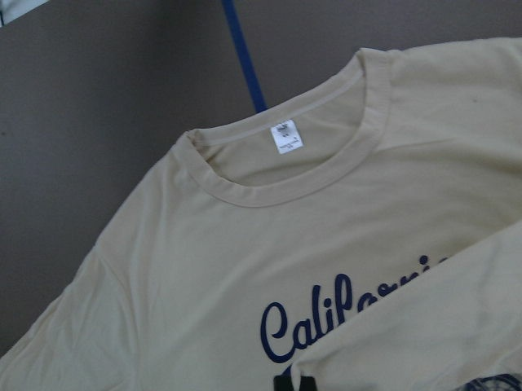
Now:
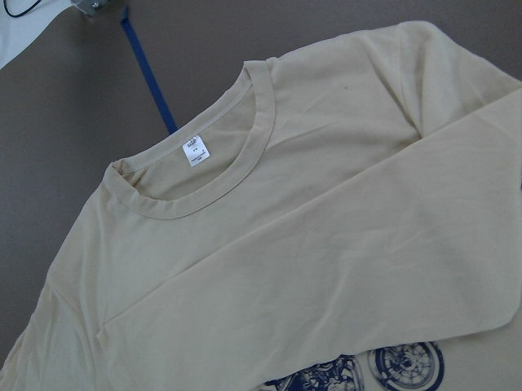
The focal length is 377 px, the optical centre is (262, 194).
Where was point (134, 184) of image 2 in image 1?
[207, 160]
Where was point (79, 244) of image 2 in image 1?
[135, 215]
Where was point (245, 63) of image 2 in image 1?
[361, 49]
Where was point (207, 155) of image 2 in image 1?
[300, 144]
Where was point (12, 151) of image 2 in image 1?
[64, 98]
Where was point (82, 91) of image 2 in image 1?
[158, 44]
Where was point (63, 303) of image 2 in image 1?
[109, 275]
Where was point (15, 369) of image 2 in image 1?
[45, 335]
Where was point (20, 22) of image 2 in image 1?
out of view
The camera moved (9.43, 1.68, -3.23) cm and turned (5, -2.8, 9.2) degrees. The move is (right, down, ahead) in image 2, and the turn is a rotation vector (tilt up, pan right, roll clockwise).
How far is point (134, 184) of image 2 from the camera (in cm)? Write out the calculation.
Match in image 1: (207, 160)
Lens distortion: small
With the camera's turn undone = (207, 160) rotated by (-5, 2.8, -9.2) degrees = (224, 201)
Shift in x = 224 - 134 = 90 px
Pixels from centre = 224 - 262 = -38 px
Depth = (focal length × move right - pixels from centre × move ahead) / shift = (377 × 9.43 - (-38) × (-3.23)) / 90 = (3555.11 - 122.74) / 90 = 3432.37 / 90 = 38.1 cm
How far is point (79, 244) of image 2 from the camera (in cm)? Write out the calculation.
Match in image 1: (135, 215)
Lens distortion: small
With the camera's turn undone = (135, 215) rotated by (-5, 2.8, -9.2) degrees = (161, 266)
Shift in x = 161 - 79 = 82 px
Pixels from centre = 161 - 262 = -101 px
Depth = (focal length × move right - pixels from centre × move ahead) / shift = (377 × 9.43 - (-101) × (-3.23)) / 82 = (3555.11 - 326.23) / 82 = 3228.88 / 82 = 39.4 cm
